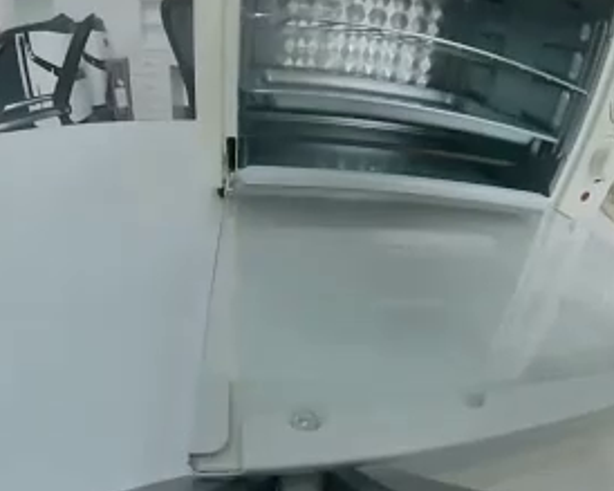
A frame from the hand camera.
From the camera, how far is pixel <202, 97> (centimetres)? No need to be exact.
23 centimetres
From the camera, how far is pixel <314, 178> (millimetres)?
278 millimetres
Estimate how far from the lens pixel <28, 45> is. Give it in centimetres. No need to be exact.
204 centimetres
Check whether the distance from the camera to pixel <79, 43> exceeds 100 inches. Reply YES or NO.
NO
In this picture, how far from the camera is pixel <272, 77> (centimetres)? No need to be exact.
43 centimetres
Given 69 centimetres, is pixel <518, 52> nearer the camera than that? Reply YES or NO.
YES
